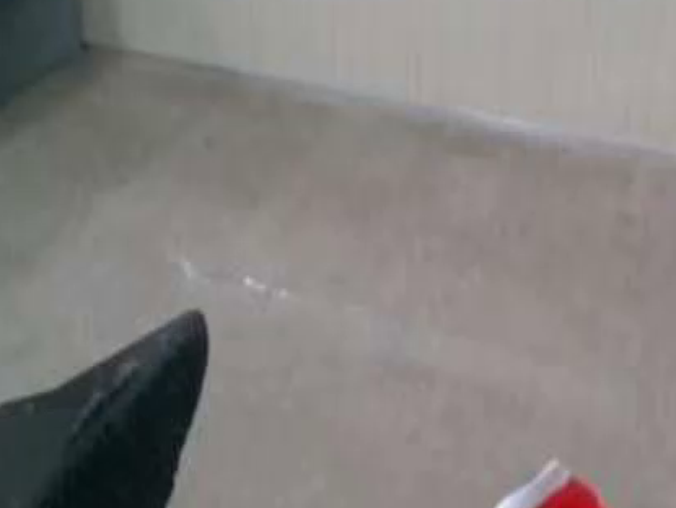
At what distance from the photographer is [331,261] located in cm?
90.1

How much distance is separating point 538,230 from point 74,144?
2.016 feet

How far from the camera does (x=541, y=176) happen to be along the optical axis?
104.4cm

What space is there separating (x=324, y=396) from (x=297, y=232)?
0.251 m

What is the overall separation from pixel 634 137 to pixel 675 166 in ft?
0.231

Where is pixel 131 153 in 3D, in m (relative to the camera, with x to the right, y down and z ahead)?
(-0.260, -0.095, 1.104)

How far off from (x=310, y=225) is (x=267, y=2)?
0.405 m

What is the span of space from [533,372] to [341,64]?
62.1cm

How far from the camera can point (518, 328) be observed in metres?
0.791

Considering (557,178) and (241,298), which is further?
(557,178)

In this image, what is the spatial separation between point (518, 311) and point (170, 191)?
0.453 metres

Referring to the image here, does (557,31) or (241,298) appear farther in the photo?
(557,31)

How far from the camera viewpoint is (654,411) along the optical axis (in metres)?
0.684

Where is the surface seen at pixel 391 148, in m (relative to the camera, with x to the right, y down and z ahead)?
(0.077, -0.108, 1.109)

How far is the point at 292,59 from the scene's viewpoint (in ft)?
4.205

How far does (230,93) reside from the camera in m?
1.256

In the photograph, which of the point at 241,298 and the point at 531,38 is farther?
the point at 531,38

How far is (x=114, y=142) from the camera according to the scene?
1.129 metres

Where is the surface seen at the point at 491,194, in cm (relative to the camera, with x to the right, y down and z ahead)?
(19.6, -5.7, 100.7)

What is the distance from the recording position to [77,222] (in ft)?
3.207

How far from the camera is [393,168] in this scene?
1.066 meters
